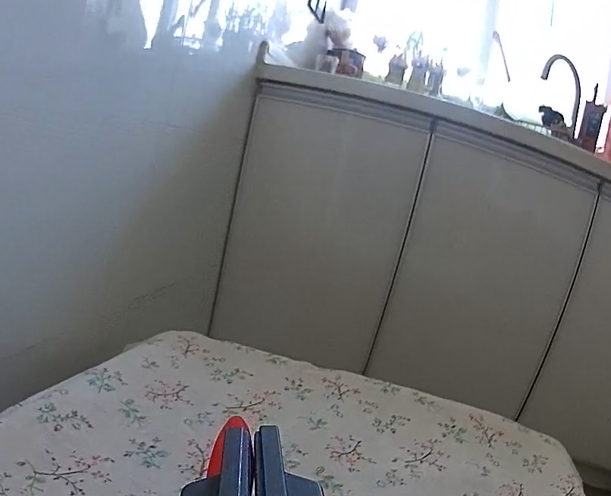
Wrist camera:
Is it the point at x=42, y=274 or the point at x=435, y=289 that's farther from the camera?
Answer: point at x=435, y=289
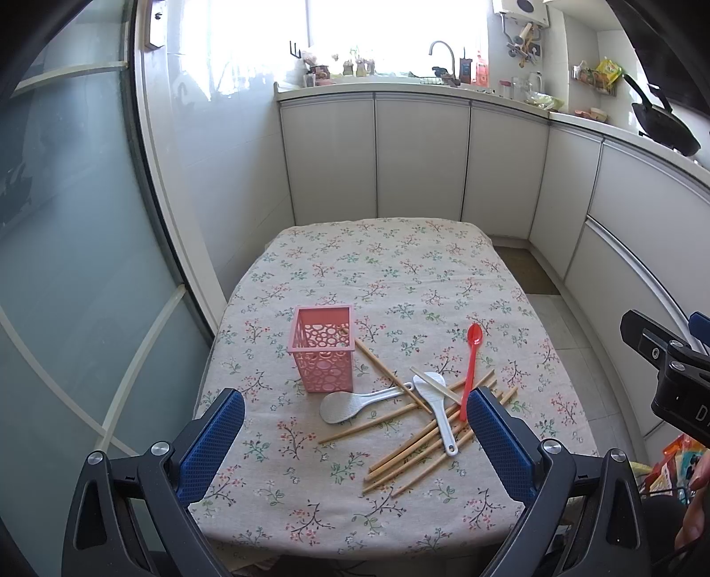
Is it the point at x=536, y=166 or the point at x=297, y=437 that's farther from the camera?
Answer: point at x=536, y=166
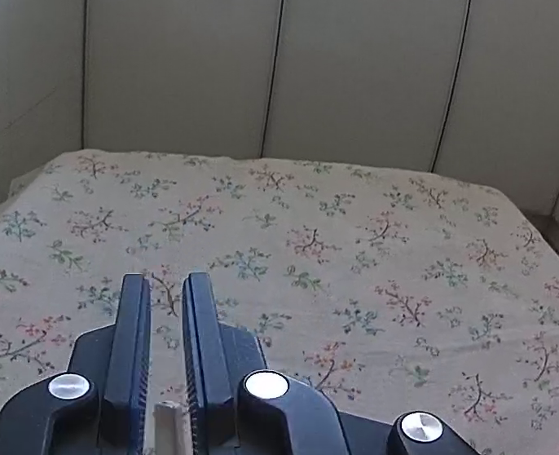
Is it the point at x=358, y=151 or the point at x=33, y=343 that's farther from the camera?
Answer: point at x=358, y=151
